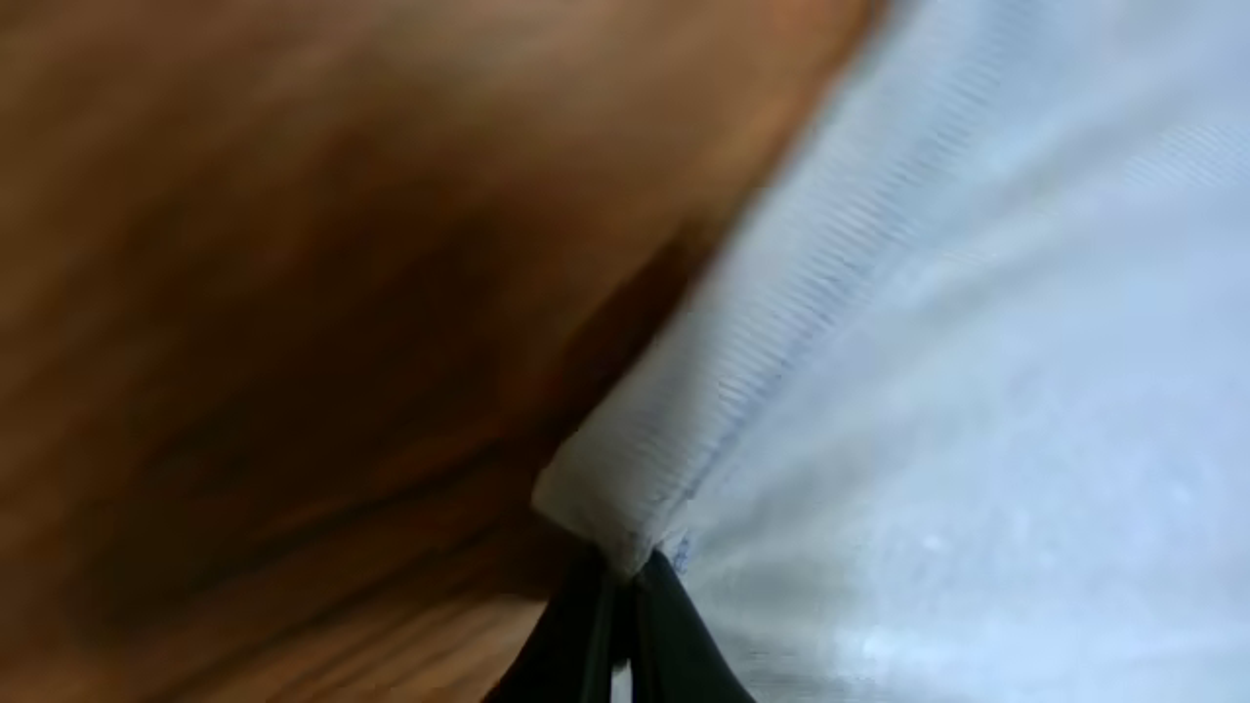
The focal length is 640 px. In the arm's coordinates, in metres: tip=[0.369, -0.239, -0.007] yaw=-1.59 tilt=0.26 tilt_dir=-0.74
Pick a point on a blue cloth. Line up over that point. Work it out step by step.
Blue cloth: at (977, 391)
Going straight down, the gripper lands at: (619, 569)
Offset right in the picture ≈ 0.057 m
Offset up in the picture ≈ 0.026 m
Picture right, in the arm's axes = (cos(yaw), sin(yaw)) = (cos(-1.59), sin(-1.59)) = (-0.019, -1.000)
Picture up, in the arm's axes = (-sin(yaw), cos(yaw)) = (1.000, -0.019)
Move = offset right × picture right + offset up × picture up = 0.057 × (-0.019, -1.000) + 0.026 × (1.000, -0.019) = (0.025, -0.057) m
Target = tip + move = (0.369, -0.239) + (0.025, -0.057) = (0.394, -0.296) m
Length of the move = √(0.025² + (-0.057)²) = 0.062 m
Already lined up (within 0.02 m)? 0.062 ≥ 0.02, so no
